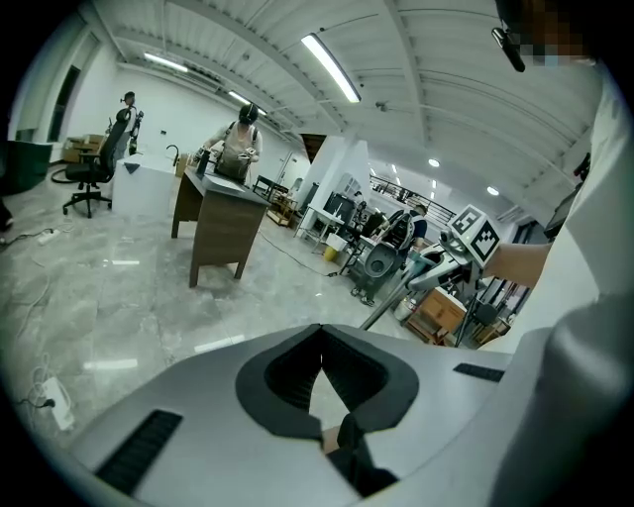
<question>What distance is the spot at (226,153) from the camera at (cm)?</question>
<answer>125.8 cm or so.</answer>
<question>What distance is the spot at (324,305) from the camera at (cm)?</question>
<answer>159.7 cm or so.</answer>
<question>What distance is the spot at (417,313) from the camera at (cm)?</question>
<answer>193.3 cm or so.</answer>
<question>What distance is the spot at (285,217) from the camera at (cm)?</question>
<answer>372.6 cm or so.</answer>
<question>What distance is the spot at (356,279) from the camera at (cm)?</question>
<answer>278.0 cm or so.</answer>
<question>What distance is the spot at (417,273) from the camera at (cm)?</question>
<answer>25.5 cm or so.</answer>
